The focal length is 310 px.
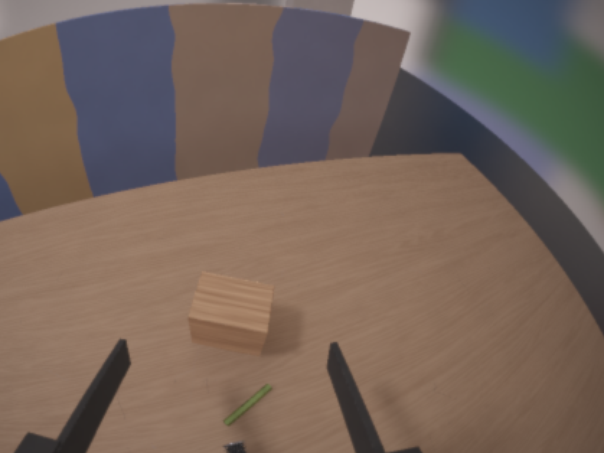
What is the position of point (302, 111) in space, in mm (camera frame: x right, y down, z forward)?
(6, -251, 661)

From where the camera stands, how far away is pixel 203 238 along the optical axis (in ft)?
0.97

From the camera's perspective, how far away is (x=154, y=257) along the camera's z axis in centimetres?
26.6

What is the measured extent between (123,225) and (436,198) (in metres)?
0.41

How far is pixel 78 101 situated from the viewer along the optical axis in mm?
408

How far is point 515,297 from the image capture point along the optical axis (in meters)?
0.34

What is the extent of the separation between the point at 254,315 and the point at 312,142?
1.970ft

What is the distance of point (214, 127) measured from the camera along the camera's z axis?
0.59 meters

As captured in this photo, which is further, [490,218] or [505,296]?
[490,218]

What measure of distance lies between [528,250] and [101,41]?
0.75m

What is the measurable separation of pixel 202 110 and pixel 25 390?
53.3 cm

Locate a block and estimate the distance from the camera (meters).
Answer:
(231, 313), 0.198 meters

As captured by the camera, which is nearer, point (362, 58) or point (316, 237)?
point (316, 237)

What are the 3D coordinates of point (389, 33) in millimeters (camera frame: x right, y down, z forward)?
(210, -426, 599)

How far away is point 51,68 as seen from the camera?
1.122 feet

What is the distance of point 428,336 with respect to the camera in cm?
27.3

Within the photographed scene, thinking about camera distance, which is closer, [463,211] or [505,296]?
[505,296]

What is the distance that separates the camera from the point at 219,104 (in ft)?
1.83
